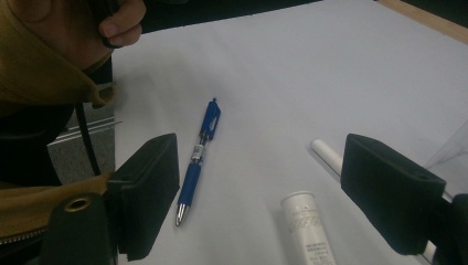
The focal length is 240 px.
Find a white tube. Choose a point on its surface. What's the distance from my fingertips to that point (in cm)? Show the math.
Where the fingertips would meet: pixel (252, 146), depth ≈ 11.2 cm
White tube: pixel (306, 229), depth ≈ 16.0 cm
Ahead = object depth - fingertip depth = 16.0 - 11.2 = 4.8 cm
Right of the fingertips ≈ 4.0 cm
Down from the fingertips ≈ 5.8 cm
Total distance = √(ahead² + right² + down²) = √(4.8² + 4.0² + 5.8²) = 8.5 cm
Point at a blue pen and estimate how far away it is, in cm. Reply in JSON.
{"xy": [213, 112], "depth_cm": 26.3}
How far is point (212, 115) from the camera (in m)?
0.26
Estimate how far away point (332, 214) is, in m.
0.19
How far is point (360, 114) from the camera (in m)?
0.27
